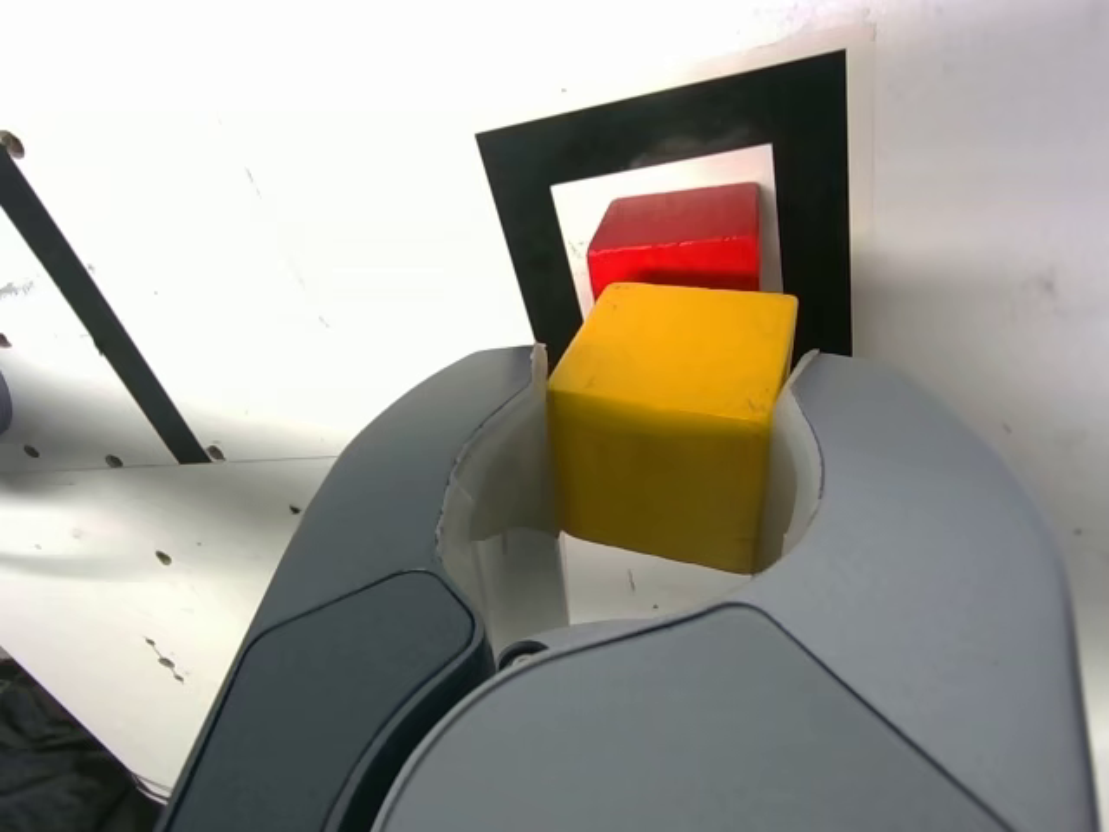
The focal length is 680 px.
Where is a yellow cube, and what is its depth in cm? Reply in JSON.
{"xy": [667, 416], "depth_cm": 11.2}
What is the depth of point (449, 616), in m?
0.071
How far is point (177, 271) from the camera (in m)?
0.247
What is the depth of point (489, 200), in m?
0.202
